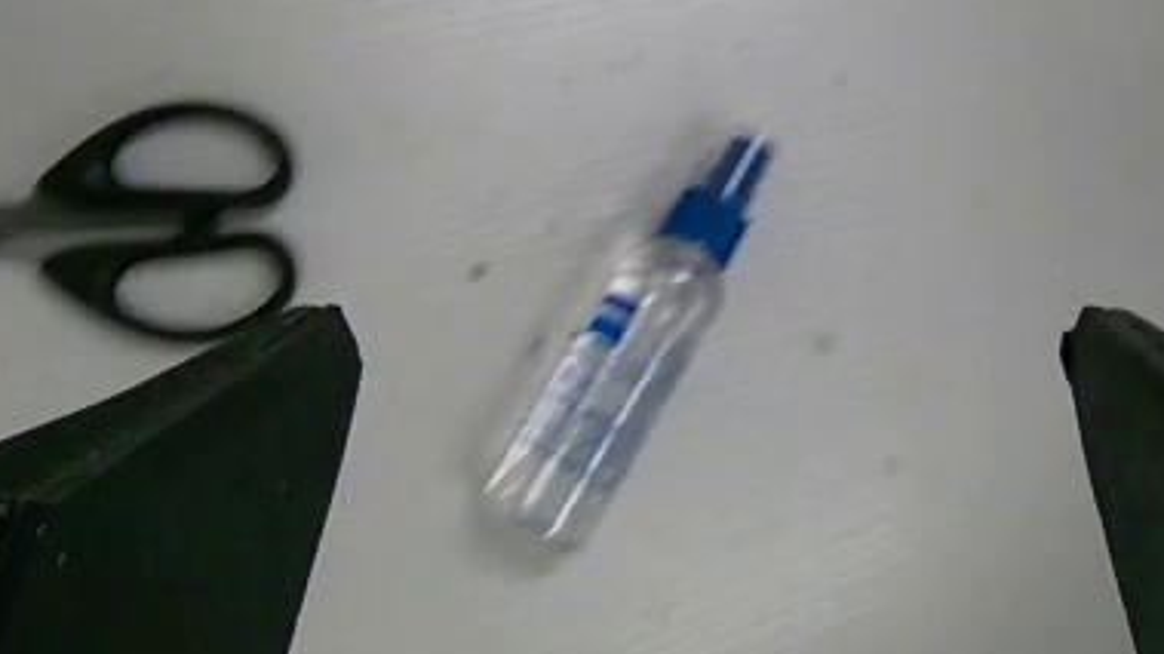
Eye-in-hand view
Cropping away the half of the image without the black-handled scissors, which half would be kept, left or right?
left

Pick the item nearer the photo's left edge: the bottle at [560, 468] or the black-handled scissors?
the black-handled scissors

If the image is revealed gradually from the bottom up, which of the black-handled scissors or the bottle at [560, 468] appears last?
the black-handled scissors

